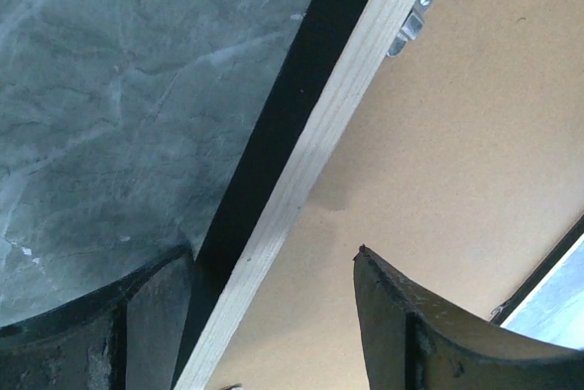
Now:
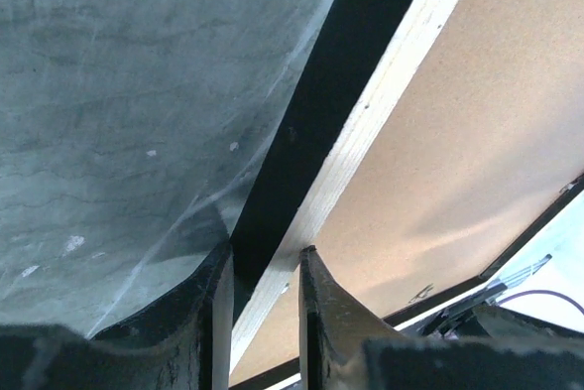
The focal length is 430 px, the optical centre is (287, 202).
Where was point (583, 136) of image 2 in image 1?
[522, 269]
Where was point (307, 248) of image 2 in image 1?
moved
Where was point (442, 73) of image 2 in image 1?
[395, 248]
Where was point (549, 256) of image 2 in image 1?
hidden
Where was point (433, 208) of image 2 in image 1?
hidden
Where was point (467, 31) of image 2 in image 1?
[408, 226]
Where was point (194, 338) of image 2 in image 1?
on the gripper
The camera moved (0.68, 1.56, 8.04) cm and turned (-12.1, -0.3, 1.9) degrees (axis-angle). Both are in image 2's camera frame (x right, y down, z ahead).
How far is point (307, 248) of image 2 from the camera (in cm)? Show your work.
Match in image 1: it moved, so can't triangulate
Estimated depth ≈ 14.1 cm
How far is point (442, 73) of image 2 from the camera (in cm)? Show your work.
Match in image 1: (395, 248)
Lens distortion: small
Corrected for the turn = (395, 248) rotated by (12.1, 0.3, -1.9) degrees = (397, 153)
Shift in y = 153 − 73 = 80 px
Pixels from centre = 153 − 202 = -49 px
Depth = (focal length × move down − pixels from centre × move ahead) / shift = (430 × 1.56 − (-49) × 8.04) / 80 = (670.8 − (-393.96)) / 80 = 1064.76 / 80 = 13.3 cm
